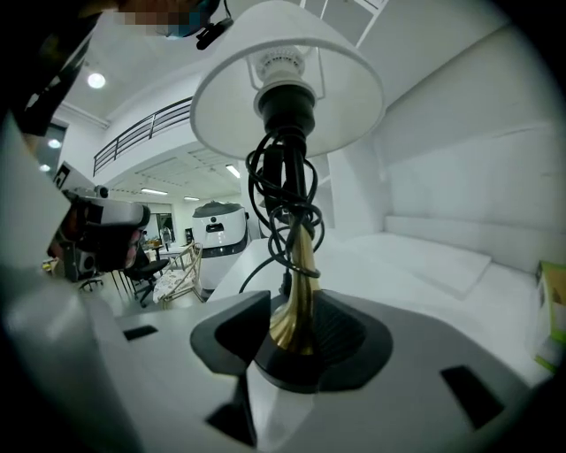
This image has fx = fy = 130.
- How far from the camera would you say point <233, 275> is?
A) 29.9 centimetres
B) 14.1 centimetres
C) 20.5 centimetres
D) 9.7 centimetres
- A
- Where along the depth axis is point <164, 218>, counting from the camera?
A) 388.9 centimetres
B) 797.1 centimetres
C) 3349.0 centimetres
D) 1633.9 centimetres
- A
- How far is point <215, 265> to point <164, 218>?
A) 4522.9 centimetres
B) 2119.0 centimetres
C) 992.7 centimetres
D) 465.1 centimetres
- D
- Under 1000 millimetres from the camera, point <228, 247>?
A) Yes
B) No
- B
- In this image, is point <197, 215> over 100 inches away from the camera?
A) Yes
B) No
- B
